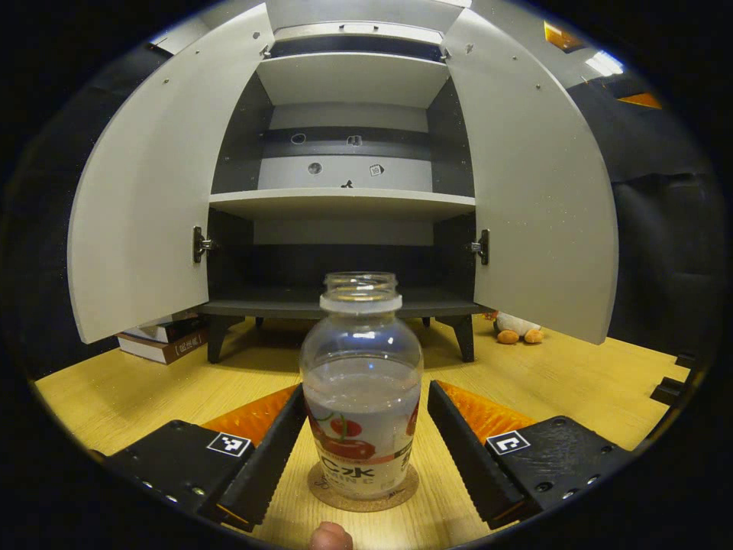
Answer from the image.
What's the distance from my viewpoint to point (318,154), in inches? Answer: 23.2 in
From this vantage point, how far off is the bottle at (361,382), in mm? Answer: 99 mm
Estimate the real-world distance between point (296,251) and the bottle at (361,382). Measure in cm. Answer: 53.6 cm
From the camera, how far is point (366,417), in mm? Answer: 94 mm
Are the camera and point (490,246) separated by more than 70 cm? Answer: no
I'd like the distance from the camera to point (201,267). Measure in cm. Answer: 32.0 cm
